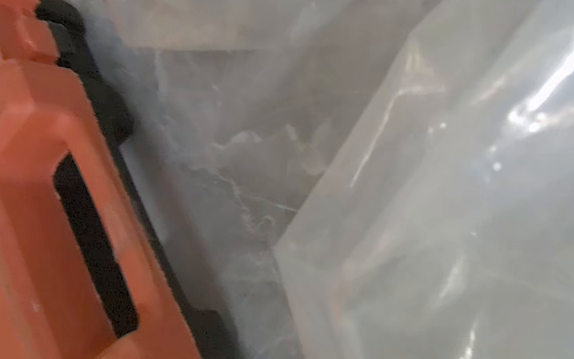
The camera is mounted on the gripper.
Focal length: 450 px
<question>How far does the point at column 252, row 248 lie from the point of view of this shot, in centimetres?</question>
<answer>20.9</answer>
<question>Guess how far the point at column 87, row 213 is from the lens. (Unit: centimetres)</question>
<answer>22.4</answer>
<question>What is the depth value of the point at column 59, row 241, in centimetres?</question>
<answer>22.1</answer>
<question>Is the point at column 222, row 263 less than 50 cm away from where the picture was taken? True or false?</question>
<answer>true</answer>
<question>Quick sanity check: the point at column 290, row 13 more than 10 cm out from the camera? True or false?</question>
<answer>true</answer>
